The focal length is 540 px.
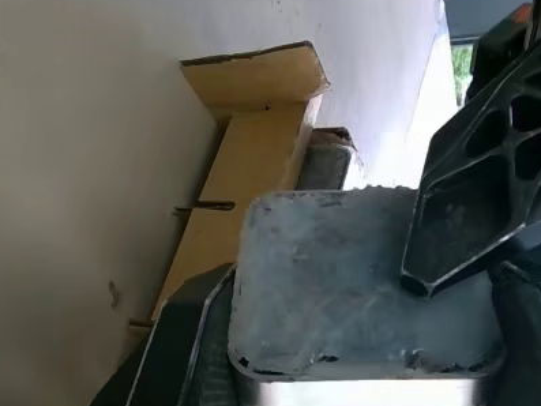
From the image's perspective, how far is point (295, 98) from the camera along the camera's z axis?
20.1 centimetres

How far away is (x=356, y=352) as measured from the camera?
79mm

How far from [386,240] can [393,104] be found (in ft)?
1.167

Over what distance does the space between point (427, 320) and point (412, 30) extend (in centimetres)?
45.0

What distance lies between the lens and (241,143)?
0.676 ft

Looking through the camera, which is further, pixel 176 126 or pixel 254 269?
pixel 176 126

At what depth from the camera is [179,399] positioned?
0.062 m

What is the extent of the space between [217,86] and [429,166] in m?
0.126

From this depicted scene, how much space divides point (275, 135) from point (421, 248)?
4.83 inches

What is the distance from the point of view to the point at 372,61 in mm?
389

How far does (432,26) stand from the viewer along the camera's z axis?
0.557m

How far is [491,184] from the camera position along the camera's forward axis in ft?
0.279

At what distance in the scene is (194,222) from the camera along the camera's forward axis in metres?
0.192

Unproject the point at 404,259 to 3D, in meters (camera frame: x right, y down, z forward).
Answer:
(0.022, 0.009, 0.086)

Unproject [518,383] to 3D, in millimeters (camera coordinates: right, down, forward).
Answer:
(35, 25, 72)

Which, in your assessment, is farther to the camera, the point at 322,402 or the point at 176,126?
the point at 176,126

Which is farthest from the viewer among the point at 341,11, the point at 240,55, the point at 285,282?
the point at 341,11

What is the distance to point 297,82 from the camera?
0.193 metres

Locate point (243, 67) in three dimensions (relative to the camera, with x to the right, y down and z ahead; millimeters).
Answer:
(-9, -47, 191)

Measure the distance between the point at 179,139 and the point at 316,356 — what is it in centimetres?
13.3

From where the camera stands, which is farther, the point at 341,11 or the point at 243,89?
the point at 341,11

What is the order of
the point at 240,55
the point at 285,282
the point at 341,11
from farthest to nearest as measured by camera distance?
the point at 341,11 > the point at 240,55 > the point at 285,282

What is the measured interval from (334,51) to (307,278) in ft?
0.853
